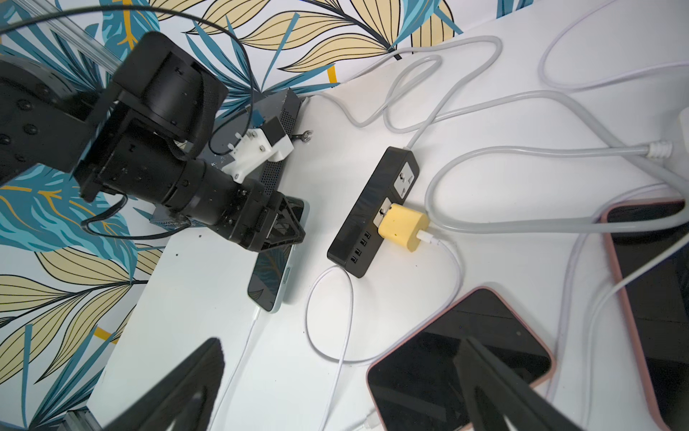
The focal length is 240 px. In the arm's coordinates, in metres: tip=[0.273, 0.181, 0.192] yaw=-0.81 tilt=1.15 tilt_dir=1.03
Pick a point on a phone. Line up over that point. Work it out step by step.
Phone: at (415, 388)
Going straight down, the gripper lands at: (437, 376)
Offset right in the picture ≈ -0.021 m
Offset up in the picture ≈ -0.008 m
Picture right, in the arm's axes = (cos(yaw), sin(yaw)) = (cos(-0.81), sin(-0.81)) = (0.689, -0.724)
Picture up, in the arm's axes = (-sin(yaw), cos(yaw)) = (0.724, 0.689)
Move = offset right × picture right + offset up × picture up = -0.021 × (0.689, -0.724) + (-0.008) × (0.724, 0.689) = (-0.020, 0.010) m
Target = tip + move = (0.273, 0.181) + (-0.020, 0.010) = (0.253, 0.191) m
Distance to move = √((-0.020)² + 0.010²) = 0.022 m
Already lined up (within 0.02 m)? 0.022 ≥ 0.02, so no
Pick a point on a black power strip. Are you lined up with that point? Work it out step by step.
Black power strip: at (355, 246)
Going straight down, the gripper lands at: (437, 376)
Offset right in the picture ≈ -0.056 m
Offset up in the picture ≈ 0.117 m
Picture right, in the arm's axes = (cos(yaw), sin(yaw)) = (cos(-0.81), sin(-0.81)) = (0.689, -0.724)
Picture up, in the arm's axes = (-sin(yaw), cos(yaw)) = (0.724, 0.689)
Move = offset right × picture right + offset up × picture up = -0.056 × (0.689, -0.724) + 0.117 × (0.724, 0.689) = (0.046, 0.121) m
Target = tip + move = (0.273, 0.181) + (0.046, 0.121) = (0.319, 0.302) m
Distance to move = √(0.046² + 0.121²) = 0.129 m
Lined up (within 0.02 m)? 0.129 ≥ 0.02, so no
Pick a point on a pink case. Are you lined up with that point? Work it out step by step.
Pink case: at (546, 376)
Going straight down, the gripper lands at: (437, 376)
Offset right in the picture ≈ 0.079 m
Offset up in the picture ≈ -0.002 m
Picture right, in the arm's axes = (cos(yaw), sin(yaw)) = (cos(-0.81), sin(-0.81)) = (0.689, -0.724)
Picture up, in the arm's axes = (-sin(yaw), cos(yaw)) = (0.724, 0.689)
Move = offset right × picture right + offset up × picture up = 0.079 × (0.689, -0.724) + (-0.002) × (0.724, 0.689) = (0.053, -0.059) m
Target = tip + move = (0.273, 0.181) + (0.053, -0.059) = (0.326, 0.122) m
Distance to move = √(0.053² + (-0.059)²) = 0.079 m
Lined up (within 0.02 m)? 0.079 ≥ 0.02, so no
